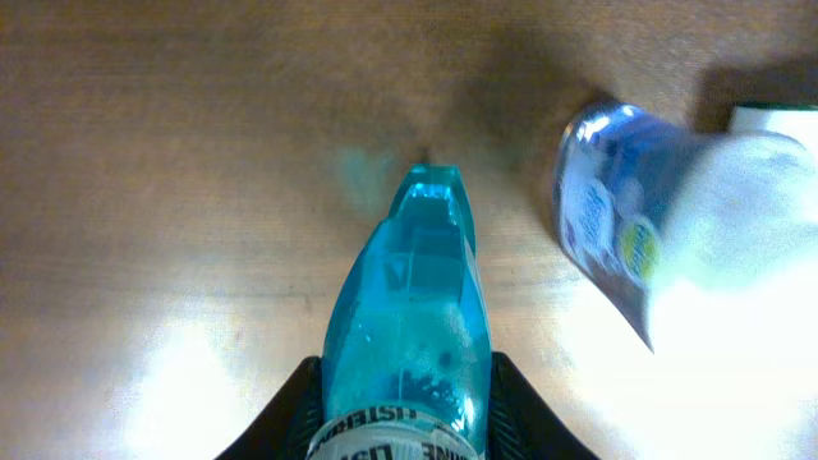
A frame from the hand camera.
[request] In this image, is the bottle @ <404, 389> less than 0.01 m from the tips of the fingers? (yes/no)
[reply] no
